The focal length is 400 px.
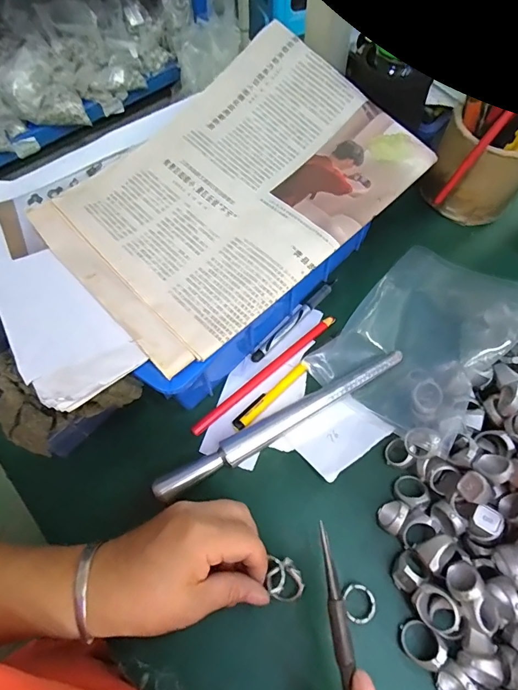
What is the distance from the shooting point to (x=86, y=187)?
34.5 centimetres

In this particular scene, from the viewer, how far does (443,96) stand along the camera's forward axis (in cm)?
40.3

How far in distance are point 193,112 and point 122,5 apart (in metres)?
1.462

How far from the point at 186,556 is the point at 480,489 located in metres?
0.206

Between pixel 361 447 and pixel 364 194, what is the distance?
8.06 inches

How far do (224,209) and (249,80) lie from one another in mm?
127

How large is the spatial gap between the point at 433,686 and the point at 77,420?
306 millimetres

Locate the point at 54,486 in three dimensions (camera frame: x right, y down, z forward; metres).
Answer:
(-0.174, 0.121, 0.342)

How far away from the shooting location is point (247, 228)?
1.035ft

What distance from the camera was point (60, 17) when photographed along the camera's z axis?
131.4cm

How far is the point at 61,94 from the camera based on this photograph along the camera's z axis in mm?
1435

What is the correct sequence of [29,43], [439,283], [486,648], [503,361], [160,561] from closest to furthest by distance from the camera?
[160,561] → [486,648] → [503,361] → [439,283] → [29,43]

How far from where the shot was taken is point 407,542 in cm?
29.8

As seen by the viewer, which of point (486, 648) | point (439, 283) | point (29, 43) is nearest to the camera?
point (486, 648)

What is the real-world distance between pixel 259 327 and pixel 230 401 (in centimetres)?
7.6

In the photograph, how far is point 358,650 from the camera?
273 mm

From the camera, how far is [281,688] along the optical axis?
0.269m

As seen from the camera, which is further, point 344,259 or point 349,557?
point 344,259

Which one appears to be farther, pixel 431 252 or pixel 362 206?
pixel 431 252

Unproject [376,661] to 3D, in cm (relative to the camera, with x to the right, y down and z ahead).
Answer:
(8.0, 21.4, 27.1)

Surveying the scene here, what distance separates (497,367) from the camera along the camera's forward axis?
0.338 metres

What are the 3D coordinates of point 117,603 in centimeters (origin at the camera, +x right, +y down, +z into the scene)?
(-7.9, 14.5, 22.4)
